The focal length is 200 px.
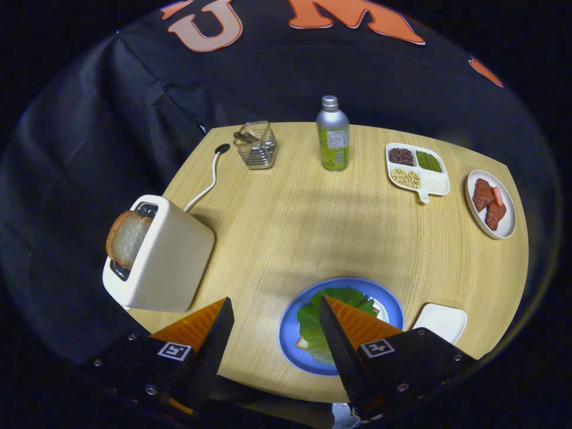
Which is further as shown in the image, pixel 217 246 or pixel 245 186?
pixel 245 186

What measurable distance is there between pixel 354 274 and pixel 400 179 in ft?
0.864

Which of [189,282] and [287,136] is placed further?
[287,136]

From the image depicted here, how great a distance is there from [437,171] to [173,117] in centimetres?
112.1

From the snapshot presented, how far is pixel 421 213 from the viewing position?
0.343 meters

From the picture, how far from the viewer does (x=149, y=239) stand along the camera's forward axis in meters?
0.245

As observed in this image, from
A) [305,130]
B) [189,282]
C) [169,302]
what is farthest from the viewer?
[305,130]

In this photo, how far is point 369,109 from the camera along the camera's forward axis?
514 mm

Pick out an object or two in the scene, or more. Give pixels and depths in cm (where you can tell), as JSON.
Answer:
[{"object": "wire basket", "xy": [258, 146]}, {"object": "leafy greens", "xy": [309, 322], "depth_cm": 27.5}, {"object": "cream toaster", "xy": [169, 256], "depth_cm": 28.2}, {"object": "white plate", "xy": [491, 205]}, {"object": "blue plate", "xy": [289, 333], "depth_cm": 27.3}, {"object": "metal bottle", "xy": [332, 136], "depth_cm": 33.5}]

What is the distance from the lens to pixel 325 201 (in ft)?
1.353

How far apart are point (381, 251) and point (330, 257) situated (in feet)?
0.321

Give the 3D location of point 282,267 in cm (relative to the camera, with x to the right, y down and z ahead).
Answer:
(-0.6, 11.4, 35.5)

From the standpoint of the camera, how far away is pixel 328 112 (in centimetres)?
30.0

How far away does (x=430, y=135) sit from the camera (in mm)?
479

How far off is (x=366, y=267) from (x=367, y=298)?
67 millimetres

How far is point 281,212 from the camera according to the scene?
422mm

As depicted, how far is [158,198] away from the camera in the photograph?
28.9 centimetres

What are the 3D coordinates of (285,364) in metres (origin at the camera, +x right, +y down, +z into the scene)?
(0.003, 0.305, 0.248)
